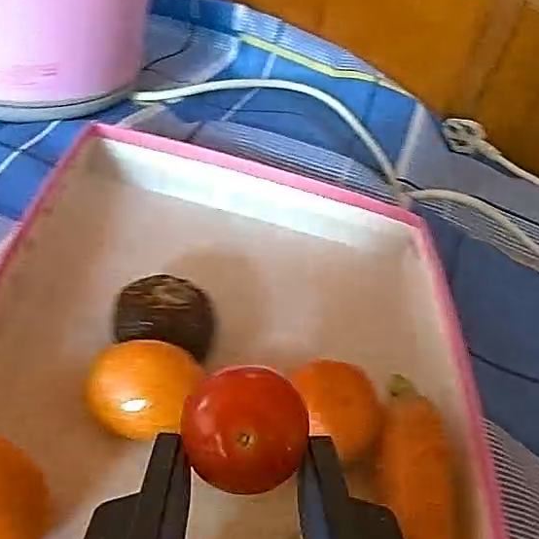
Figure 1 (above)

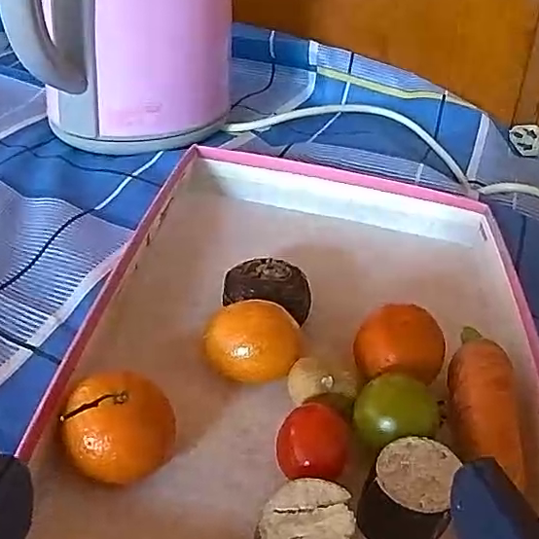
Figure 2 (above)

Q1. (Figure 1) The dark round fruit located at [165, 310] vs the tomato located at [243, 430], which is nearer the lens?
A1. The tomato

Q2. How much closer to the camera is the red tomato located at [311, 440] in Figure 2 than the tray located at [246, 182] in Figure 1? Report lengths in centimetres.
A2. 10.3 centimetres

